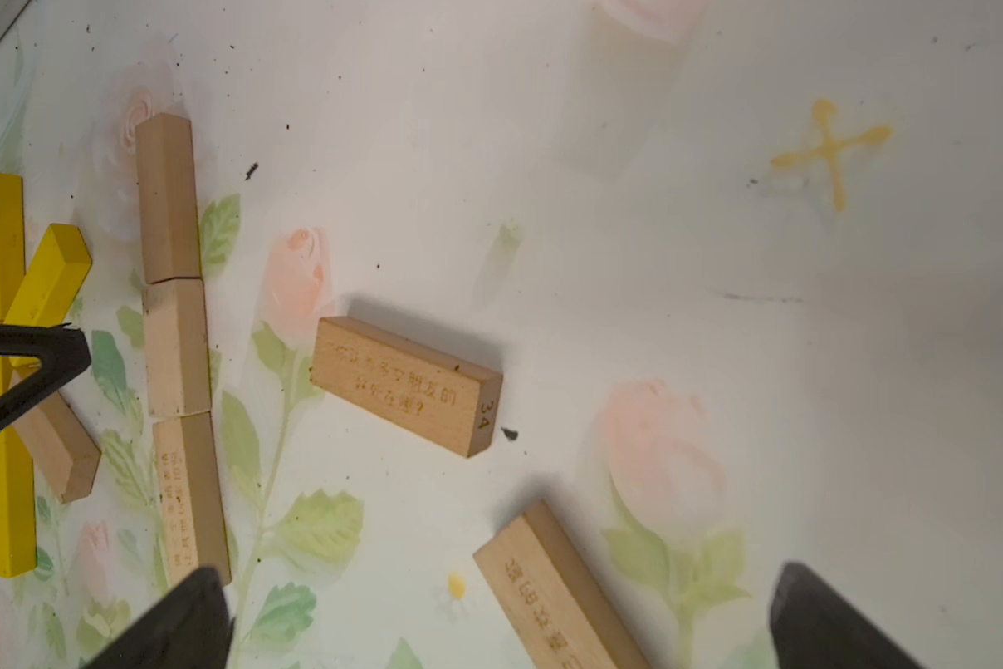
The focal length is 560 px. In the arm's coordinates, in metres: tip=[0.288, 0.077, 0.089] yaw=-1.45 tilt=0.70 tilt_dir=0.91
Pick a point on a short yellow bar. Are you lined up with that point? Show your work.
Short yellow bar: at (56, 269)
Going straight down, the gripper lands at: (643, 453)
Error right in the image ≈ -0.335 m
Error up in the image ≈ 0.051 m
Image right, in the arm's axes = (cos(yaw), sin(yaw)) = (cos(-1.45), sin(-1.45)) = (0.121, -0.993)
Image up, in the arm's axes = (-sin(yaw), cos(yaw)) = (0.993, 0.121)
Move = error right · image right + error up · image up = -0.335 · (0.121, -0.993) + 0.051 · (0.993, 0.121) = (0.010, 0.339) m
Target = tip + move = (0.288, 0.077) + (0.010, 0.339) = (0.298, 0.416) m
Distance to move = √(0.010² + 0.339²) = 0.339 m
Lined up (within 0.02 m)? 0.339 ≥ 0.02, so no
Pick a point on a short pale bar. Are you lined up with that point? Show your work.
Short pale bar: at (63, 450)
Going straight down, the gripper lands at: (643, 453)
Error right in the image ≈ -0.324 m
Error up in the image ≈ -0.044 m
Image right, in the arm's axes = (cos(yaw), sin(yaw)) = (cos(-1.45), sin(-1.45)) = (0.121, -0.993)
Image up, in the arm's axes = (-sin(yaw), cos(yaw)) = (0.993, 0.121)
Move = error right · image right + error up · image up = -0.324 · (0.121, -0.993) + (-0.044) · (0.993, 0.121) = (-0.083, 0.316) m
Target = tip + move = (0.288, 0.077) + (-0.083, 0.316) = (0.205, 0.393) m
Distance to move = √((-0.083)² + 0.316²) = 0.327 m
Lined up (within 0.02 m)? 0.327 ≥ 0.02, so no
